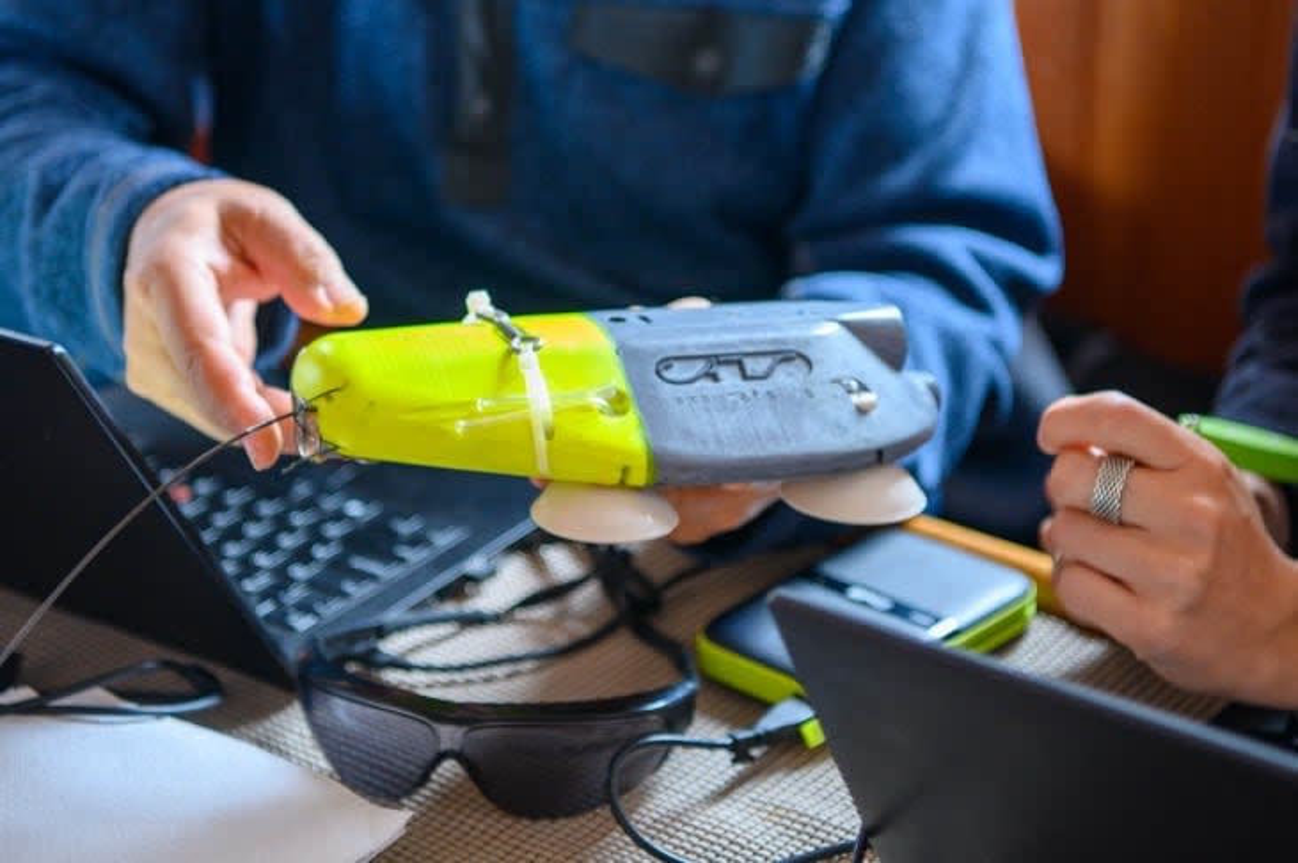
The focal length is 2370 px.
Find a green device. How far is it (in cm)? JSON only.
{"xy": [886, 593], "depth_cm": 94.1}
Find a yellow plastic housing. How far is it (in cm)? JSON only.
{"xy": [476, 400], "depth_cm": 79.7}
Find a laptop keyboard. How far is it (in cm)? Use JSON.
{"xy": [309, 542], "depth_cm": 98.6}
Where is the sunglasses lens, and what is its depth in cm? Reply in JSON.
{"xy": [556, 764], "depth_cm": 84.1}
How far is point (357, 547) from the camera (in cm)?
98.3
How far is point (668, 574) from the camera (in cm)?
98.9
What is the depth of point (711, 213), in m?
1.189
